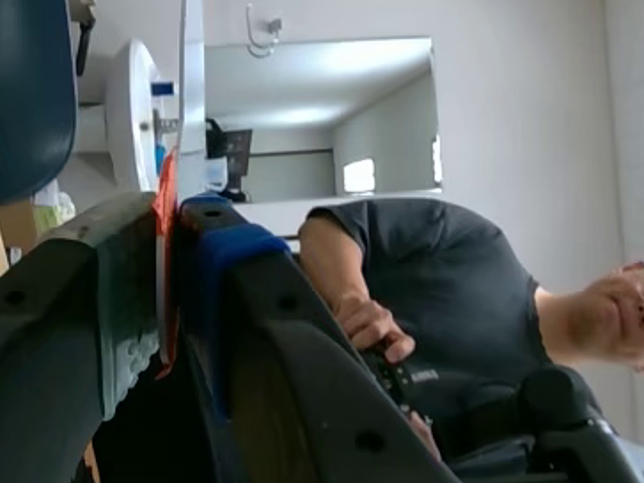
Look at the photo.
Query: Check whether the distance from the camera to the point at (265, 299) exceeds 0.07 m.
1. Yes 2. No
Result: 1. Yes
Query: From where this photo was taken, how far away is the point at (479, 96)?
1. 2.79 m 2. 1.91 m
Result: 1. 2.79 m
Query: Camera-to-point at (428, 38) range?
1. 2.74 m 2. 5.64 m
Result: 1. 2.74 m
